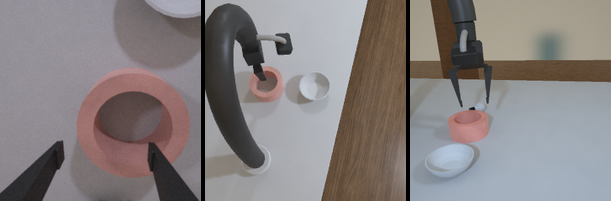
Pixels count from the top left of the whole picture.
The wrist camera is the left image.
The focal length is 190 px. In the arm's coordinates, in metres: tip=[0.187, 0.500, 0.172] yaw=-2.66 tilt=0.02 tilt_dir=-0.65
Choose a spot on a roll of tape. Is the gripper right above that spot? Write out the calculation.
Roll of tape: at (135, 151)
Going straight down, the gripper lands at: (111, 113)
Gap right in the image ≈ 0.030 m
Gap up in the image ≈ -0.036 m
Image right, in the arm's axes = (cos(yaw), sin(yaw)) = (cos(-2.66), sin(-2.66)) = (-0.886, -0.463)
Image up, in the arm's axes = (-sin(yaw), cos(yaw)) = (0.463, -0.886)
Move = gap right * image right + gap up * image up = 0.030 * (-0.886, -0.463) + (-0.036) * (0.463, -0.886) = (-0.043, 0.018) m
Target = tip + move = (0.187, 0.500) + (-0.043, 0.018) = (0.144, 0.518) m
Length of the move = sqrt((-0.043)^2 + 0.018^2) = 0.047 m
Lined up (within 0.02 m)? 0.047 >= 0.02, so no
